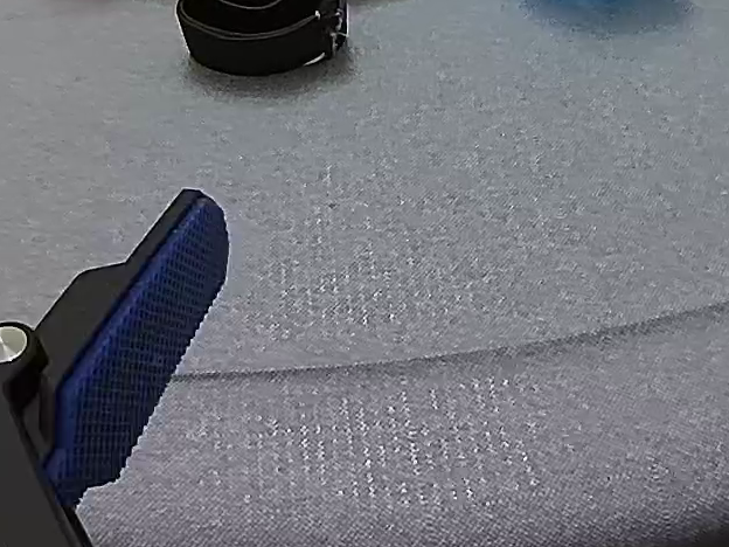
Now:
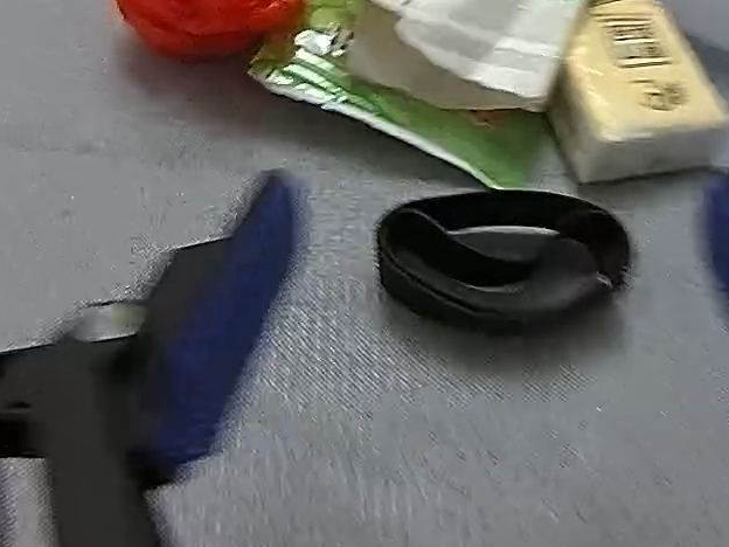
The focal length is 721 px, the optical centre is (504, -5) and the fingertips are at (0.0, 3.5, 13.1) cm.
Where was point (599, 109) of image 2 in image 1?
out of view
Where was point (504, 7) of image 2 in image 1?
out of view
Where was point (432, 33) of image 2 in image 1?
out of view
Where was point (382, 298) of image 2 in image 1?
[190, 62]
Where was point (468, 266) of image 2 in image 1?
[230, 17]
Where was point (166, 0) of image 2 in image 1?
out of view
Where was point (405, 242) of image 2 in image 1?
[195, 11]
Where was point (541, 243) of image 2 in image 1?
out of view
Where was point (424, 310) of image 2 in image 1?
[214, 64]
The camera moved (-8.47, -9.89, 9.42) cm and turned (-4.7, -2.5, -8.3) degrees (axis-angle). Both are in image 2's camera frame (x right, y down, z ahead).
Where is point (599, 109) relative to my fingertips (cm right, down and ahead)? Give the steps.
Match in image 1: out of view, so can't triangulate
Depth ≈ 22.2 cm
Right of the camera = (x − centre x) × depth / focal length = (599 − 504) × 22.2 / 721 = 2.9 cm
Down from the camera = (y − centre y) × depth / focal length = (109 − (-5)) × 22.2 / 721 = 3.5 cm
From the fingertips = (right, down, depth) − fingertips = (2.9, 3.5, 22.2) − (0.0, 3.5, 13.1) = (2.9, 0.0, 9.1) cm
Would the fingertips close on that exact spot? no
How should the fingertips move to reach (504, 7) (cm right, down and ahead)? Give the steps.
Match in image 1: out of view, so can't triangulate
Depth ≈ 23.1 cm
Right of the camera = (x − centre x) × depth / focal length = (504 − 504) × 23.1 / 721 = 0.0 cm
Down from the camera = (y − centre y) × depth / focal length = (7 − (-5)) × 23.1 / 721 = 0.4 cm
From the fingertips = (right, down, depth) − fingertips = (0.0, 0.4, 23.1) − (0.0, 3.5, 13.1) = (0.0, -3.1, 10.0) cm
Would the fingertips close on that exact spot? no
